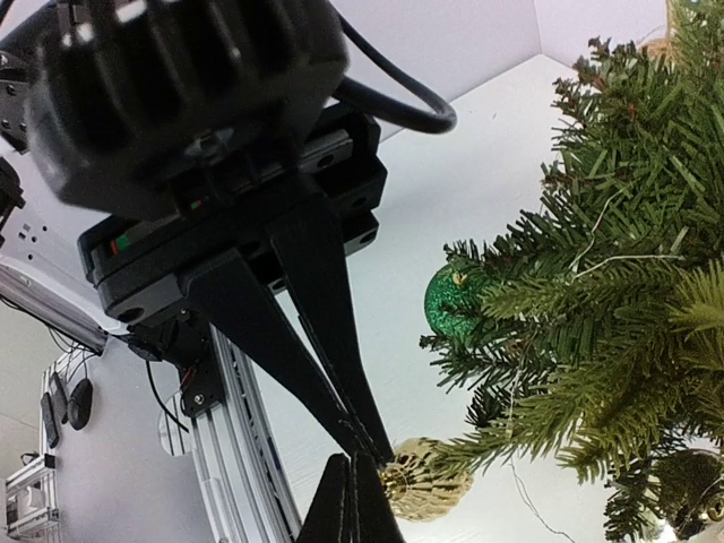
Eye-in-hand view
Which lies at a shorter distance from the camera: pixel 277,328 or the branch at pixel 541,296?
pixel 277,328
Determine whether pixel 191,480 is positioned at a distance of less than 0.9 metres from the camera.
yes
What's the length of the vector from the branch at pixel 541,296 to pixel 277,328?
~85 millimetres
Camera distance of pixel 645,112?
~85 millimetres
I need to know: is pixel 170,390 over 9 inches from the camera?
yes
